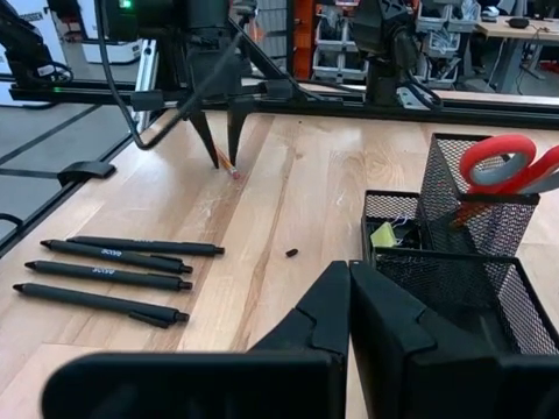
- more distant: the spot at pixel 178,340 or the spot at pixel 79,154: The spot at pixel 79,154.
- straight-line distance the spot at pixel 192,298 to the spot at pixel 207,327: 32 millimetres.
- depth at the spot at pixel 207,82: 391 millimetres.
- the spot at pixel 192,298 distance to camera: 299 millimetres.
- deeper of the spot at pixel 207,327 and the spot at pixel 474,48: The spot at pixel 474,48.
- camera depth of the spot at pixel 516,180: 210 millimetres.
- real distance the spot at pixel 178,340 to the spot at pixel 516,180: 244 millimetres.
